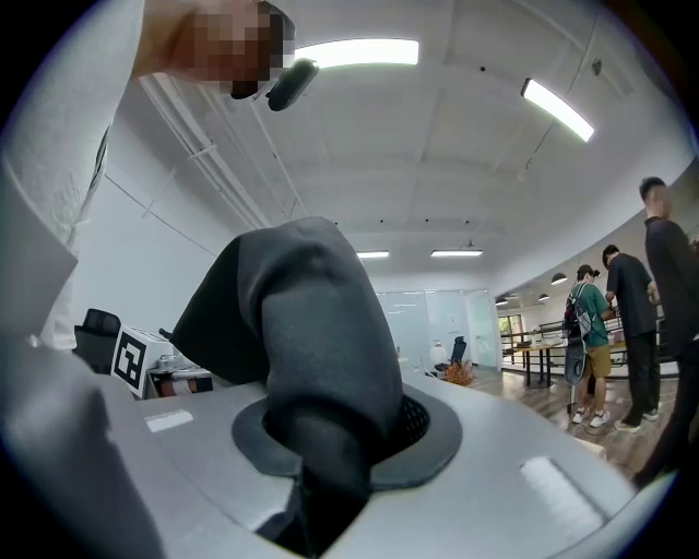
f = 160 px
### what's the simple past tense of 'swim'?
swam

### Camera-to-pixel 255,193 range, in m? No need to be exact. Leave out the unit.
2.6

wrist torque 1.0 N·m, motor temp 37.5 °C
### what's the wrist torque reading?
1.0 N·m

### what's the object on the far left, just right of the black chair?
It's a white box with a black-and-white square marker on it.

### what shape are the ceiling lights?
long rectangles

### Tell me which of pixel 378,197 and the garment @ 310,326 is more distant from the lens.
pixel 378,197

### Does the camera see pixel 442,253 at a greater distance than pixel 423,314? (Y/N)
N.

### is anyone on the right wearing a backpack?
yes

